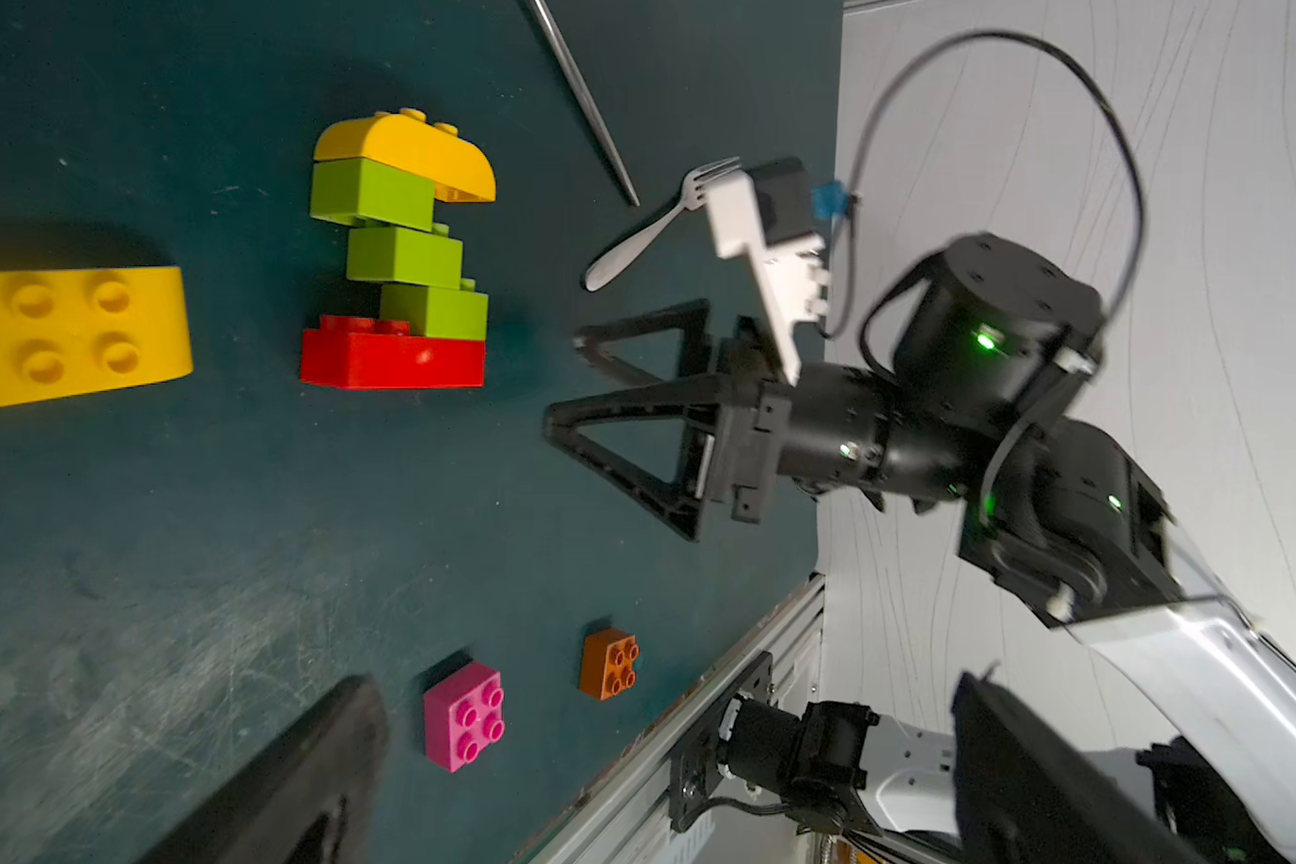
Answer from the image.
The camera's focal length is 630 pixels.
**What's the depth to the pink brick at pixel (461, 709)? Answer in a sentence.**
The distance between the lens and the pink brick at pixel (461, 709) is 29.6 cm.

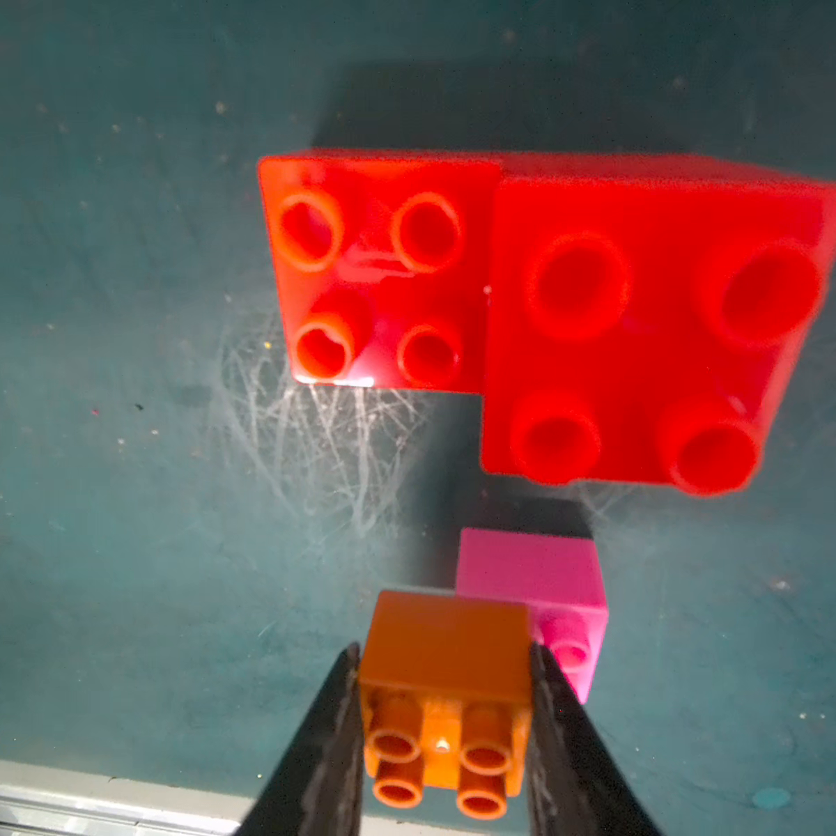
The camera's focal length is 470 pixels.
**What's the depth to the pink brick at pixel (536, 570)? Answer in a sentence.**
The distance between the lens and the pink brick at pixel (536, 570) is 9.7 cm.

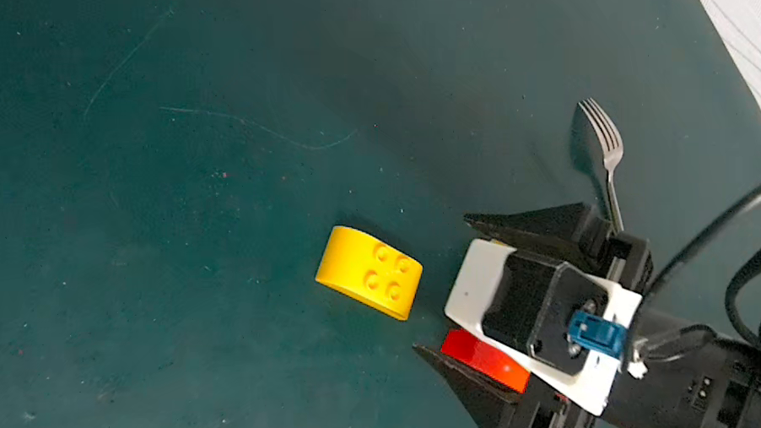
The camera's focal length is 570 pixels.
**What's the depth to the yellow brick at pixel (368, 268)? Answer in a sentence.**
The distance between the lens and the yellow brick at pixel (368, 268) is 31.8 cm.

